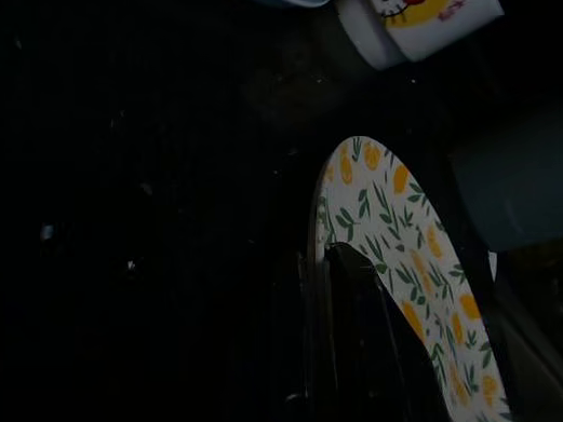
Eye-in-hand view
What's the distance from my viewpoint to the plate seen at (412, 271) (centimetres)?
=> About 22 centimetres.
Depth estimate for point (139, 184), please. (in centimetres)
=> About 12 centimetres from the camera.
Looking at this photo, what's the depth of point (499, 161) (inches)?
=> 14 inches or so.
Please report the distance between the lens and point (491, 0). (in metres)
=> 0.23 metres.
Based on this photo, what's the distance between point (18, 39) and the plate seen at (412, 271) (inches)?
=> I'd say 7 inches.
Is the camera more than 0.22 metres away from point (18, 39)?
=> No
